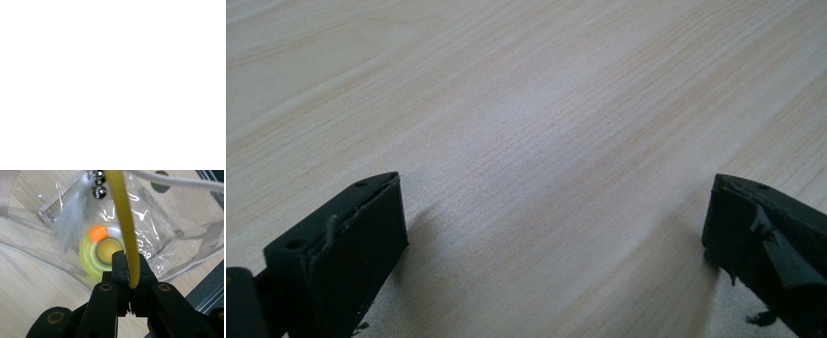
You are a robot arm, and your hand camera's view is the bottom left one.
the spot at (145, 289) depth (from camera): 79 mm.
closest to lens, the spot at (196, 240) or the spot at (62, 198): The spot at (62, 198).
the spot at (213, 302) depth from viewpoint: 1137 mm.
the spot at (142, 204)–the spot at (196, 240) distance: 162 mm.
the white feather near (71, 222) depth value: 318 mm.
